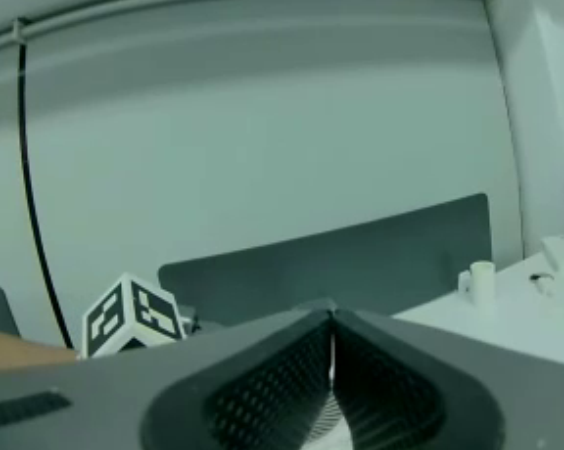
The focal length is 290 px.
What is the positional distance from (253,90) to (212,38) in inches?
8.38

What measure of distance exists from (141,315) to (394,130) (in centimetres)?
86.9

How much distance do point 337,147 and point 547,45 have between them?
2.793 feet

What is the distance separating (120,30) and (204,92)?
0.354m

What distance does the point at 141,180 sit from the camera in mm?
841

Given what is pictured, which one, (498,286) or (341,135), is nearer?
(498,286)

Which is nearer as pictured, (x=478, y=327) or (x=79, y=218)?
(x=478, y=327)

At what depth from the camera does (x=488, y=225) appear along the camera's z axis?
26.09 inches

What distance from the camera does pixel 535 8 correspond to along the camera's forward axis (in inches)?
24.19

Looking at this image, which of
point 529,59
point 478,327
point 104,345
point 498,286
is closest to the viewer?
point 104,345

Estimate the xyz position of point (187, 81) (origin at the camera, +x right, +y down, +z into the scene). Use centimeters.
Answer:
(-29.2, -40.9, 80.2)

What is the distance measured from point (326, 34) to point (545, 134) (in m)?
0.858

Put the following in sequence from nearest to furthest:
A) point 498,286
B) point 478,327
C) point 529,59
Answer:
1. point 478,327
2. point 498,286
3. point 529,59

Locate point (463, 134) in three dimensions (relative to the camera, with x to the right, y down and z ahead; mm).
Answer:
(634, -308, 879)

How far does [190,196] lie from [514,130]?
3.904 feet

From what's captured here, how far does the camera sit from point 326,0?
78.0 cm

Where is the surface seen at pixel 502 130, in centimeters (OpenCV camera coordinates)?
(83.4, -34.1, 88.8)

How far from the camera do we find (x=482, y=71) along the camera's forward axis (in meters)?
0.846

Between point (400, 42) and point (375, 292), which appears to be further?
point (400, 42)

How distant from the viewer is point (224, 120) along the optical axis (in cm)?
82.7

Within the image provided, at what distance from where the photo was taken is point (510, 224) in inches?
37.51

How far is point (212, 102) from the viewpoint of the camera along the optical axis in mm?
816

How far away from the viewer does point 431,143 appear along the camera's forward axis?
2.876 ft
